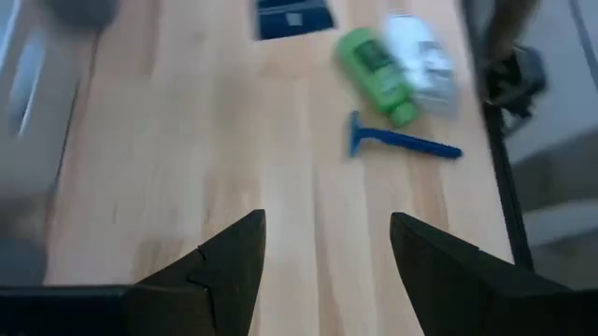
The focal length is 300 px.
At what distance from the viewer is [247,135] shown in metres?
0.25

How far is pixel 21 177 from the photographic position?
0.570 feet

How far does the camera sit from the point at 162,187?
22.5 cm

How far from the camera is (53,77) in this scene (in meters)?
0.20

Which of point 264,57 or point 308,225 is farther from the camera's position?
point 264,57

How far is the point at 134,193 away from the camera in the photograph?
0.22 m

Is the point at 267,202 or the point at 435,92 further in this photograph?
the point at 435,92

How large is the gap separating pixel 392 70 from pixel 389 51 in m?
0.02

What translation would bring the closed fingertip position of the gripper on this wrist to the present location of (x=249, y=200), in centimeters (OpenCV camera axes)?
(-5.0, 0.4, 12.7)

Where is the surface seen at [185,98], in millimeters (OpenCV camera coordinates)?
(-95, -59, 247)

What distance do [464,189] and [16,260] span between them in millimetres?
351

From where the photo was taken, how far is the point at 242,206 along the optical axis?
23.4 cm

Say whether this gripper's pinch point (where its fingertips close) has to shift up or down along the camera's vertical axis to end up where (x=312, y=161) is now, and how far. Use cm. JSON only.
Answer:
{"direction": "up", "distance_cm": 2.7}

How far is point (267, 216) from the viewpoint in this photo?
23.7 centimetres

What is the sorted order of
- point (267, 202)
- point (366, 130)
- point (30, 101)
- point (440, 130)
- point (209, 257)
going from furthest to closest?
point (440, 130), point (366, 130), point (267, 202), point (30, 101), point (209, 257)

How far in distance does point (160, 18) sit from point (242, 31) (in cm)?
7.1

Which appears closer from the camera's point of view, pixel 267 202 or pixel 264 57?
pixel 267 202

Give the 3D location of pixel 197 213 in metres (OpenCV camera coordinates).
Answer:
(-0.078, 0.032, 0.226)

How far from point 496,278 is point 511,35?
34.2 centimetres

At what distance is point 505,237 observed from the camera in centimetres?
28.0

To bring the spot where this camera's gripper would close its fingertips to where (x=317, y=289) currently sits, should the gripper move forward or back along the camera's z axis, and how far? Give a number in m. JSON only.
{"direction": "forward", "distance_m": 0.121}

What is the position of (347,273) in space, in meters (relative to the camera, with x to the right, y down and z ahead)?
(0.036, 0.081, 0.239)

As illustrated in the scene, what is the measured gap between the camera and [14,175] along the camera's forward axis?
167mm

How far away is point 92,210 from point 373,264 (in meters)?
0.21

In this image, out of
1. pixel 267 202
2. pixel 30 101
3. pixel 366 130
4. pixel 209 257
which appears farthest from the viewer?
pixel 366 130

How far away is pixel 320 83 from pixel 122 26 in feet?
0.57

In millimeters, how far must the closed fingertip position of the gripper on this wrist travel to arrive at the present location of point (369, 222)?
154
